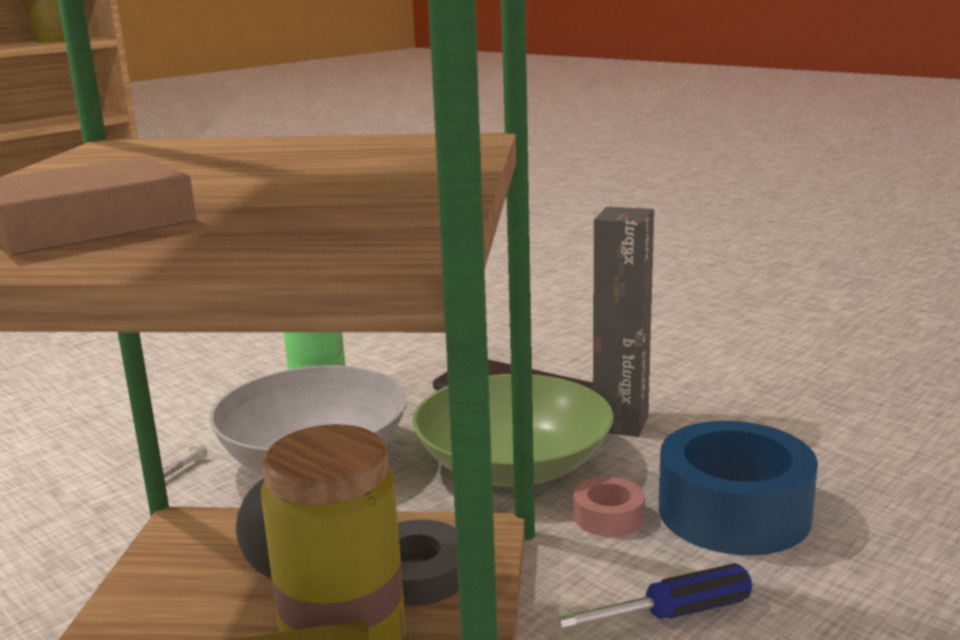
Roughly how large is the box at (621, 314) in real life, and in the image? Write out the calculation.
Real size ≈ 19.5 cm
Endpoints: (618, 434), (624, 207)
Apparent size = √((624 - 618)² + (434 - 207)²) = 227 px
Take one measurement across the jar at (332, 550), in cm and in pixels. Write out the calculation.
Real size ≈ 10.7 cm
Endpoints: (323, 425), (338, 623)
Apparent size = √((338 - 323)² + (623 - 425)²) = 199 px
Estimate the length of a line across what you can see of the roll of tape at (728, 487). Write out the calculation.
Real size ≈ 10.5 cm
Endpoints: (659, 483), (814, 492)
Apparent size = √((814 - 659)² + (492 - 483)²) = 155 px
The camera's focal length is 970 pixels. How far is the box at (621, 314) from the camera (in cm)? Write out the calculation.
Depth = focal length · real size / apparent size = 970 · 19.5 / 227 = 83.3 cm
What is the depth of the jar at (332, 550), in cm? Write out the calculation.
Depth = focal length · real size / apparent size = 970 · 10.7 / 199 = 52.2 cm
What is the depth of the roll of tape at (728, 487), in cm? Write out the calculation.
Depth = focal length · real size / apparent size = 970 · 10.5 / 155 = 65.7 cm
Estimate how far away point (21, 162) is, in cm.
178.0
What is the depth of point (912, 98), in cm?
251.5
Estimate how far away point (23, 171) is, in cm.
53.8
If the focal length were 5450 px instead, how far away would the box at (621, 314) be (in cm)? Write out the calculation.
Depth = focal length · real size / apparent size = 5450 · 19.5 / 227 = 468.2 cm
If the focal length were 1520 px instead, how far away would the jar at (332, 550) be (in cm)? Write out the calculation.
Depth = focal length · real size / apparent size = 1520 · 10.7 / 199 = 81.7 cm
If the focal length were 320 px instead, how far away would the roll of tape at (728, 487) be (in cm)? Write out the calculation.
Depth = focal length · real size / apparent size = 320 · 10.5 / 155 = 21.7 cm
